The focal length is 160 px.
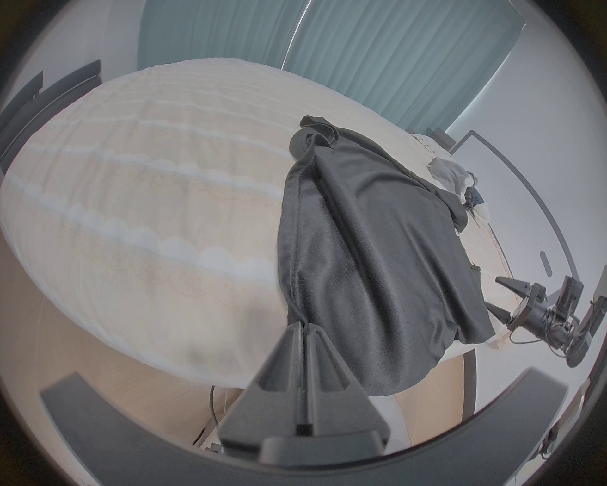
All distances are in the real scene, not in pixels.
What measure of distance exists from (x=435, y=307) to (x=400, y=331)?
8.9cm

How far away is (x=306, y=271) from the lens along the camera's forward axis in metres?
0.111

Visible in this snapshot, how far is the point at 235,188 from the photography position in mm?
133

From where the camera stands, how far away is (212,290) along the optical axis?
0.295 feet

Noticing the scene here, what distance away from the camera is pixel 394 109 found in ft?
3.798

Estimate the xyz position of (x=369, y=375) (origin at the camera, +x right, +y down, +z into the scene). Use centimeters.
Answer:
(4.6, 9.2, 9.0)

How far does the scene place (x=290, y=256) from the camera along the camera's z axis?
114mm

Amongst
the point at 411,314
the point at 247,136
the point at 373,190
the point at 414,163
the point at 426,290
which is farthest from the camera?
the point at 414,163

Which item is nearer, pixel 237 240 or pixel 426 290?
pixel 237 240

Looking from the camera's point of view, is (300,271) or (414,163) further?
(414,163)

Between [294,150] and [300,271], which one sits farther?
[294,150]

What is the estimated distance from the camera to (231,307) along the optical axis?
90mm

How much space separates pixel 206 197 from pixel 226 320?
95mm

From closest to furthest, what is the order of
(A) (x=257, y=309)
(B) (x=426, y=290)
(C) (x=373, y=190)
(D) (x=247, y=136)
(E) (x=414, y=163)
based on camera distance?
(A) (x=257, y=309)
(B) (x=426, y=290)
(D) (x=247, y=136)
(C) (x=373, y=190)
(E) (x=414, y=163)

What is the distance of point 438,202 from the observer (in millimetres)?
314

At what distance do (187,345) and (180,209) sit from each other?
0.094 metres

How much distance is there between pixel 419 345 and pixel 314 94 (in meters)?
0.744

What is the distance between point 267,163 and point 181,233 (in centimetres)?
11.4

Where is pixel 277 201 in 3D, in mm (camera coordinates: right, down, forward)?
(-23, -37, 143)

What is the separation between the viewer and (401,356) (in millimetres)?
97

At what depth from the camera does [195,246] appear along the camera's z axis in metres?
0.098

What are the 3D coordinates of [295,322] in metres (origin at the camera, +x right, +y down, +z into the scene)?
(-0.005, 0.048, 0.093)

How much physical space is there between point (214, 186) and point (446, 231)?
38.2 centimetres
